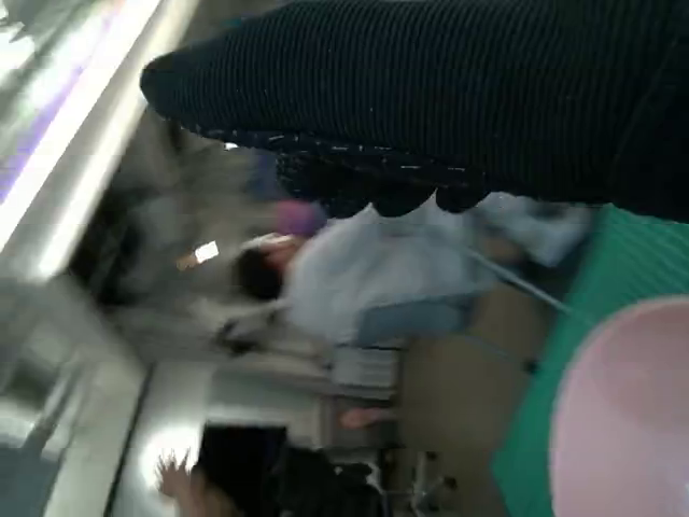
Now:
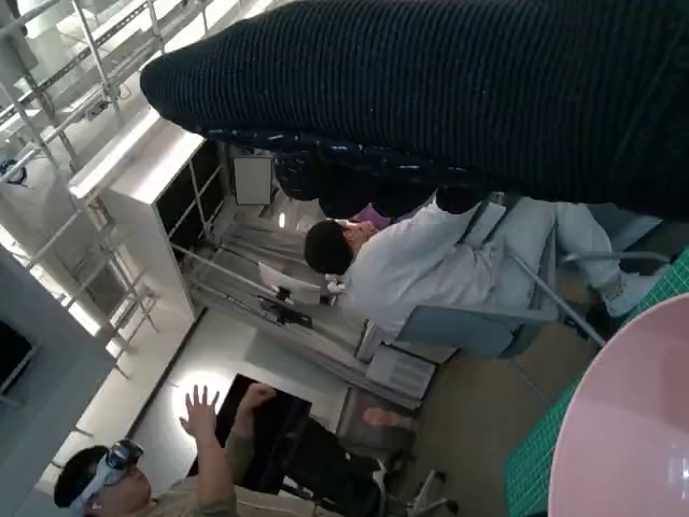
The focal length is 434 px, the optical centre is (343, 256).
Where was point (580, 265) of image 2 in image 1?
[504, 226]
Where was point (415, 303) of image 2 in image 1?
[361, 308]
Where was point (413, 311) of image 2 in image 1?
[362, 317]
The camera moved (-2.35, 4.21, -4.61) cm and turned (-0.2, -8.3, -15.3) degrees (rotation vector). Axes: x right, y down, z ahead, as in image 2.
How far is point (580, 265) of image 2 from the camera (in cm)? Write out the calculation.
Match in image 1: (504, 226)
Lens distortion: small
Without the rotation = (504, 226) rotated by (0.2, 8.3, 15.3) degrees = (582, 278)
Shift in y = 278 - 265 = 13 px
Pixels from centre = 278 - 256 = 22 px
Depth = (focal length * move down - pixels from centre * move ahead) / shift = (434 * 4.21 - 22 * (-4.61)) / 13 = (1827.14 - (-101.42)) / 13 = 1928.56 / 13 = 148.4 cm
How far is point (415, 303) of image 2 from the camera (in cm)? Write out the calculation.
Match in image 1: (361, 308)
Lens distortion: small
Without the rotation = (361, 308) rotated by (0.2, 8.3, 15.3) degrees = (410, 319)
Shift in y = 319 - 303 = 16 px
Pixels from centre = 319 - 256 = 63 px
Depth = (focal length * move down - pixels from centre * move ahead) / shift = (434 * 4.21 - 63 * (-4.61)) / 16 = (1827.14 - (-290.43)) / 16 = 2117.57 / 16 = 132.3 cm
